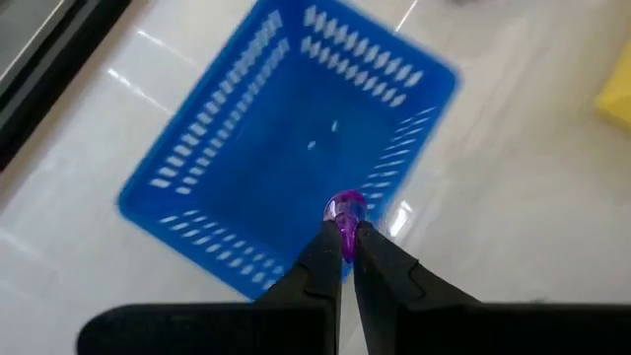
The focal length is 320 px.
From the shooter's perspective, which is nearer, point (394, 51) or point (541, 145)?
point (394, 51)

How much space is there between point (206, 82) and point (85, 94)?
11.8 centimetres

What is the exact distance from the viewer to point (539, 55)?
230mm

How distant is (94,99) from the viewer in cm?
21.7

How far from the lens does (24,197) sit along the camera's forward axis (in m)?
0.209

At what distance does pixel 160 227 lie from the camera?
6.14 inches

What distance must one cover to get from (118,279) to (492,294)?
245 mm

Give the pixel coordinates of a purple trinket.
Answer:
(346,209)

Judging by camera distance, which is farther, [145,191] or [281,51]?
[281,51]

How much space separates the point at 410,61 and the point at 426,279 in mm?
140

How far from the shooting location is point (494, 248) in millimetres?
214

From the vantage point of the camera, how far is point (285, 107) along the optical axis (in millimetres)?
216

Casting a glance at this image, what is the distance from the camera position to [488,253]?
213mm

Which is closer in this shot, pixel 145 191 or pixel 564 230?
pixel 145 191

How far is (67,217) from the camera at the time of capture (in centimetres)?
20.9

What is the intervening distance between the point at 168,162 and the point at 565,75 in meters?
0.274

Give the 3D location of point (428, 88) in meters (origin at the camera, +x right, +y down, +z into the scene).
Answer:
(0.062, -0.052, 0.180)

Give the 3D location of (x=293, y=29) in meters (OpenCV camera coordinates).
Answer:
(-0.015, -0.094, 0.197)
